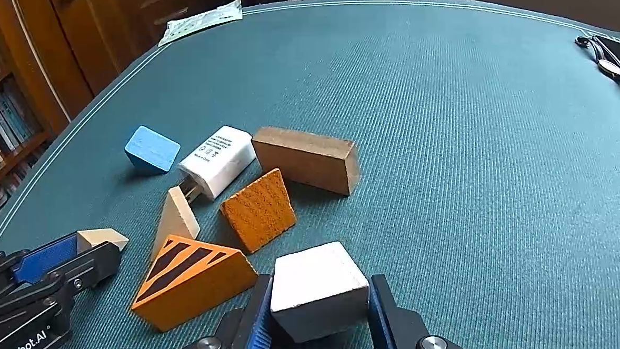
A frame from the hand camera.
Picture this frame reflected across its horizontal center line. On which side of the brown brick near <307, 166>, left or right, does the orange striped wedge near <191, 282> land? Left.
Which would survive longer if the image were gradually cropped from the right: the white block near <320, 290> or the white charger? The white charger.
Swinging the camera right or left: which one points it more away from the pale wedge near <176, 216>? Right.
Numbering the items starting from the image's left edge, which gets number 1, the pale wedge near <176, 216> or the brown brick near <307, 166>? The pale wedge.
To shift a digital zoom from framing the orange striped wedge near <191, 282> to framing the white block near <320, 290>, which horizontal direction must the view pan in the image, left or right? Right.
